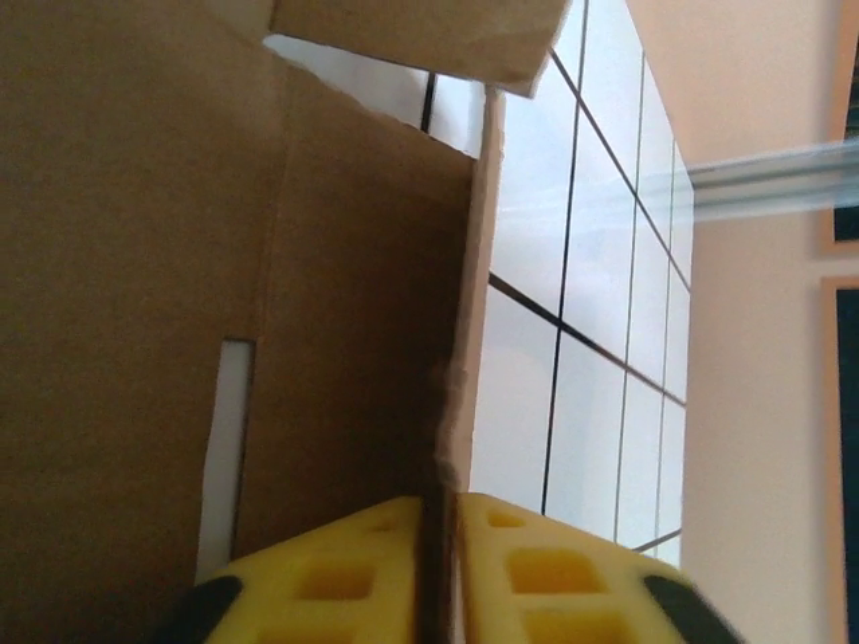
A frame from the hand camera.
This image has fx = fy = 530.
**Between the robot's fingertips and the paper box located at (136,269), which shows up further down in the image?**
the robot's fingertips

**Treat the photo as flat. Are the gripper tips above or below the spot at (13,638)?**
above

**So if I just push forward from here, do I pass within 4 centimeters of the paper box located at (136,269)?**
nope

